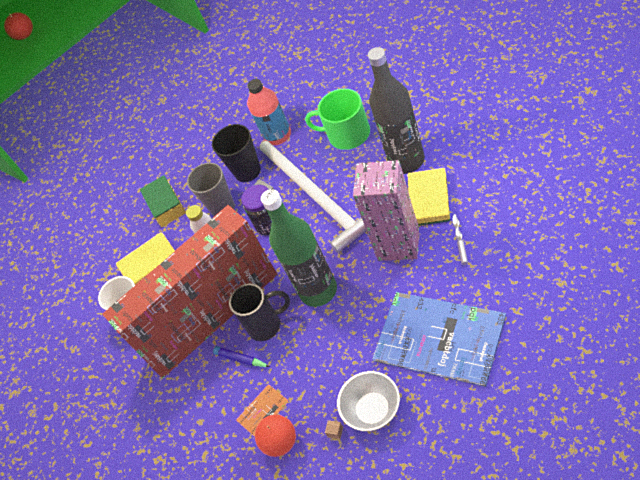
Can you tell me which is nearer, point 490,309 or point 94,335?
point 490,309

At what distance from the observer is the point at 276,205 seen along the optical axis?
140.8cm

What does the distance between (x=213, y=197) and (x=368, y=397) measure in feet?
1.73

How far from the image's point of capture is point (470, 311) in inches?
60.17

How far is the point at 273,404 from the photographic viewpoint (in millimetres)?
1537

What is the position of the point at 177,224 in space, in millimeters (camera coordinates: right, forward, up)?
(-302, 1832, 33)

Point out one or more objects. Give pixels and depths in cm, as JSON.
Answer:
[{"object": "cup", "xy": [242, 160], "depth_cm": 177.8}]

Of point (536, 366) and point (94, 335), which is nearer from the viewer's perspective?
point (536, 366)

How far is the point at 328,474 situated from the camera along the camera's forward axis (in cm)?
144.0

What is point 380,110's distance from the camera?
160.2 centimetres

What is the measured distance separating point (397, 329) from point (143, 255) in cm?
56.0

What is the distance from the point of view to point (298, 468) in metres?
1.46

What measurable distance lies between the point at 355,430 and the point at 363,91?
30.84 inches

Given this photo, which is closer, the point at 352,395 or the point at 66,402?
the point at 352,395

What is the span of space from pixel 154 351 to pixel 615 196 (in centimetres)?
89.0

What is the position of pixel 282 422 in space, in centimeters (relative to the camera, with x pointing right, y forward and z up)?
(-6.3, 145.1, -30.6)

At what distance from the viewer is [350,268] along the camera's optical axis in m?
1.66

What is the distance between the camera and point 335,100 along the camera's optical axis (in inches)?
71.81
